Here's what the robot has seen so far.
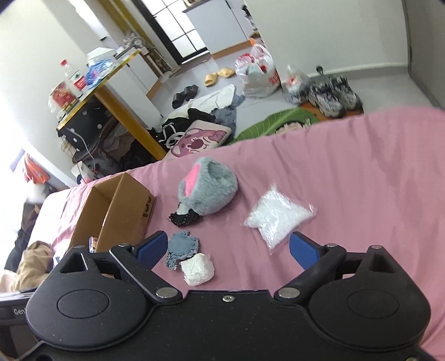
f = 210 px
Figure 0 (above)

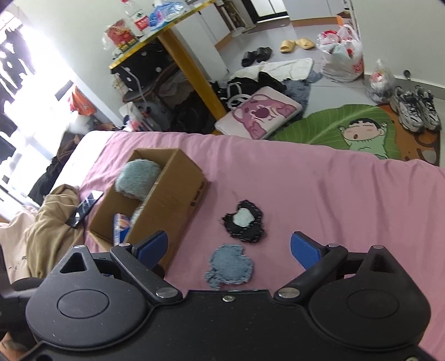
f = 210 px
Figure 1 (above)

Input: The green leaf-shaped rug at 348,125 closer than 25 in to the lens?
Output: No.
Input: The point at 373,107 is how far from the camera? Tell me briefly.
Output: The depth is 31.1 in.
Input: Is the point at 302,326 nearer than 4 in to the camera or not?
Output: Yes.
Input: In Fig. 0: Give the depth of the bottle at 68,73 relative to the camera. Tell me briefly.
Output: That's 24.5 in.
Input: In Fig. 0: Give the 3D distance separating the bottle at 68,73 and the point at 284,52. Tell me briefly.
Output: I'd say 44.6 in.
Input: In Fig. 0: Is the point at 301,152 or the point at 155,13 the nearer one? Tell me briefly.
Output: Pretty sure it's the point at 301,152.
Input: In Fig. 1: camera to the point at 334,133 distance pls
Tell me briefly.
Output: Close to 32.8 in.
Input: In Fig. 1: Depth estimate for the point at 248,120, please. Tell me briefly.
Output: Its depth is about 38.5 in.
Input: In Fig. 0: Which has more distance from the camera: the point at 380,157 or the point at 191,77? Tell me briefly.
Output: My answer is the point at 191,77.
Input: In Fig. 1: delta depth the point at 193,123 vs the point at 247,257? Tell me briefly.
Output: Something like 35.7 in.
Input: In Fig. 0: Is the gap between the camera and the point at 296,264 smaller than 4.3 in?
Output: No.
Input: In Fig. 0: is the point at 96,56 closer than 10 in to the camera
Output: No.
